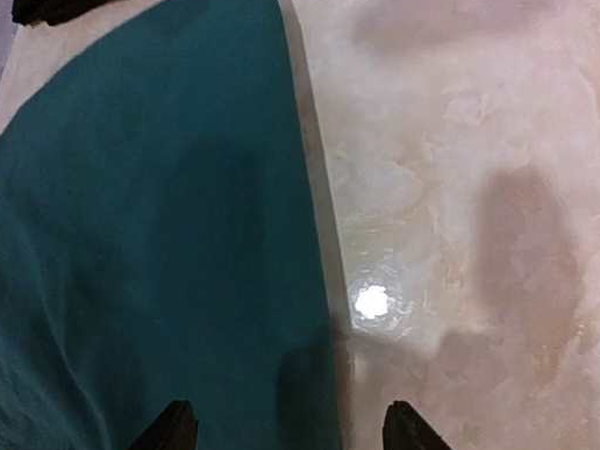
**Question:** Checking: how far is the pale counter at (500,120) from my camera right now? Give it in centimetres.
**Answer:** Depth: 15.9 centimetres.

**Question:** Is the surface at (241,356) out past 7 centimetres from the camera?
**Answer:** Yes

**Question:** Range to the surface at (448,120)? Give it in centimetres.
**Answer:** Estimated at 16.8 centimetres.

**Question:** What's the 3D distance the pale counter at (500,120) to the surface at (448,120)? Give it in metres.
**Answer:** I get 0.025 metres.

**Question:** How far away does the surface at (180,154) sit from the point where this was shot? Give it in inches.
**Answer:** About 7.1 inches.

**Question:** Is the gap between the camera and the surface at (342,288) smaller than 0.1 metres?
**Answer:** No

